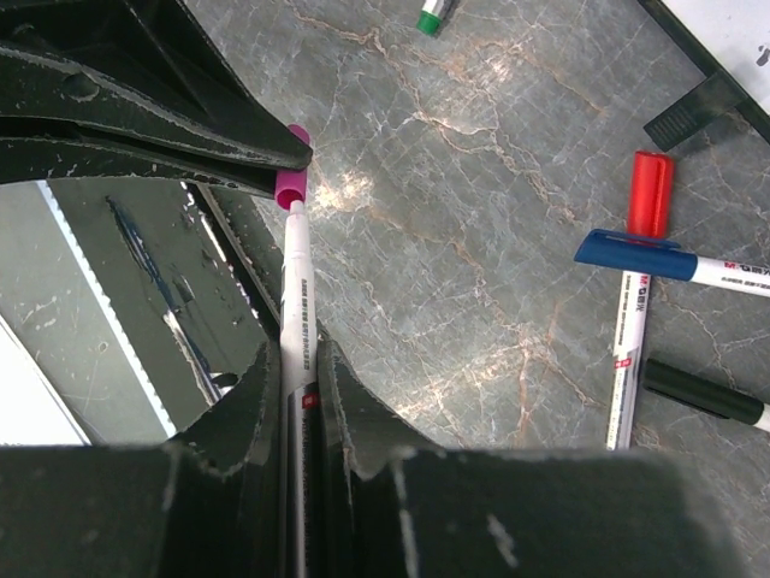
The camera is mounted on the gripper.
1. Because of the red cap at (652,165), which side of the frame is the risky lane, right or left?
right
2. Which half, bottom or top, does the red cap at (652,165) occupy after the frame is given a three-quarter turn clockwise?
top
